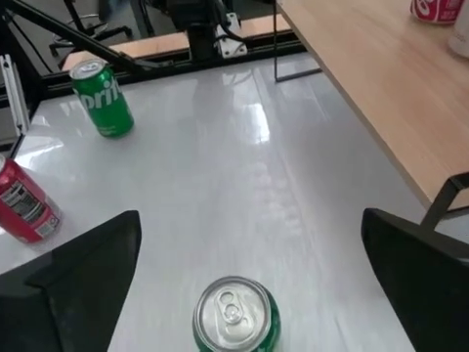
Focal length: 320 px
Q: robot gripper, avoid the green can at x=94, y=83: which vertical image direction?
[A] down
[B] up
A: A
Q: can you tell me if the green can at x=94, y=83 is down or up from the red can at x=1, y=191 in the picture?
[A] down
[B] up
A: B
Q: choose left or right: which way must the green can at x=94, y=83 move to be horizontally centred in the image?
[A] left
[B] right
A: B
